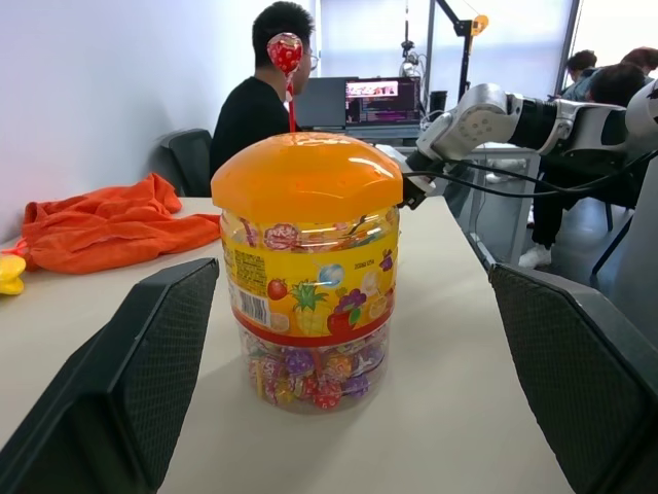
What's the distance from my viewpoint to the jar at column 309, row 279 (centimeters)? The depth is 26.4 cm.
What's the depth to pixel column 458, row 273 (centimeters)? I'd estimate 50.0 cm.
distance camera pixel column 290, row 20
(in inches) Somewhere near 40.6 in.
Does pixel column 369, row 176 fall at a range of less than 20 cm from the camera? No
